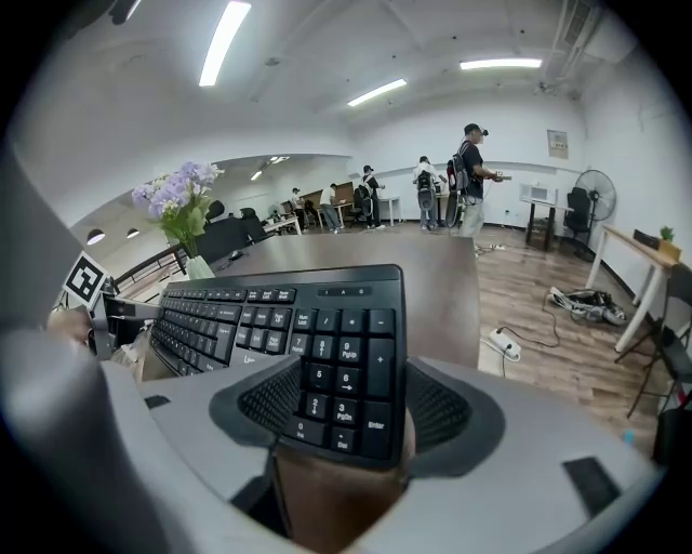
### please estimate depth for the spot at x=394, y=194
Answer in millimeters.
4123 millimeters.

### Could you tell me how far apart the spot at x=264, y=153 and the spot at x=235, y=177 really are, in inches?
172.2 inches.

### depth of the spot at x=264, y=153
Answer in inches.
99.1 inches.

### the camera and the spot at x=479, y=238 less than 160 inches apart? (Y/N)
Y.

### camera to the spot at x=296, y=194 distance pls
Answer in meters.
5.090 meters.

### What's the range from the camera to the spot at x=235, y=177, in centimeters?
525.0 centimeters.

